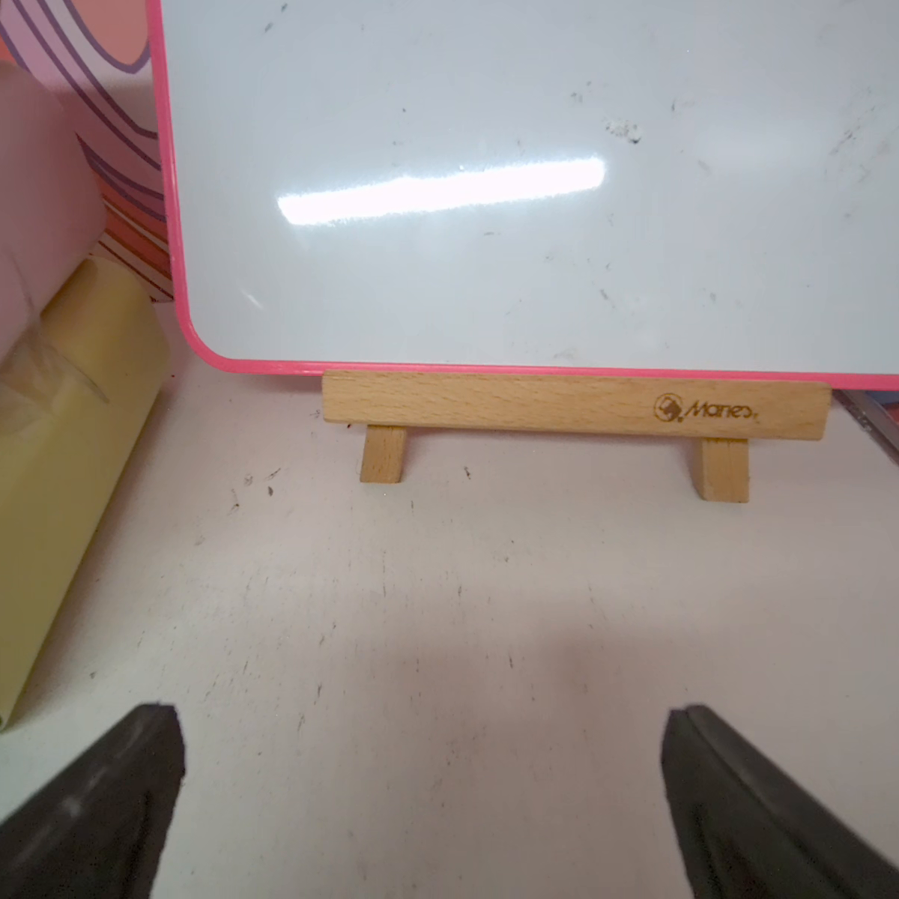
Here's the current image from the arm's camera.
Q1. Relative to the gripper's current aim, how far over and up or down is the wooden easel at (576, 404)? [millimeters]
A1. 57 mm to the right and 10 mm up

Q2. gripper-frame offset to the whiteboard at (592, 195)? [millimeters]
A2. 61 mm to the right, 83 mm up and 160 mm forward

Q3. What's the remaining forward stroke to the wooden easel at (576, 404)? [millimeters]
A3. 133 mm

